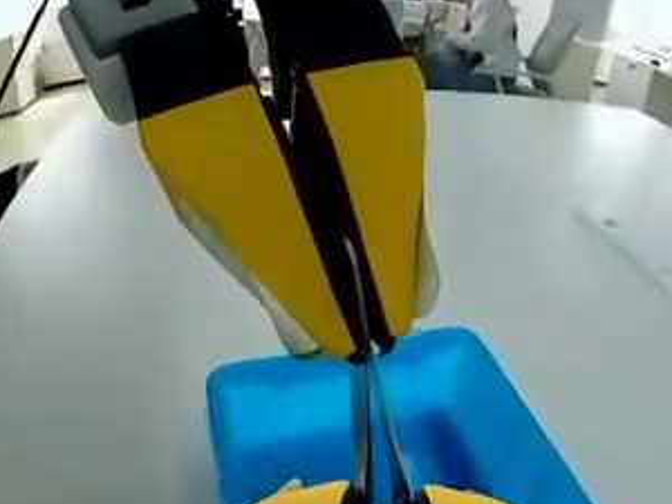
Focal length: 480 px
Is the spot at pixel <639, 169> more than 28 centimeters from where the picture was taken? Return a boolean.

True

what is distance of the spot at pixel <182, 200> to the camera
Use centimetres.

7.4 centimeters

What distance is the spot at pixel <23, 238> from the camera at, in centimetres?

36.5 centimeters

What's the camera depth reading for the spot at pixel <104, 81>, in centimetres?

8.1 centimeters

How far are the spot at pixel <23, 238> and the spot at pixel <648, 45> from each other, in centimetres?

533.9 centimeters

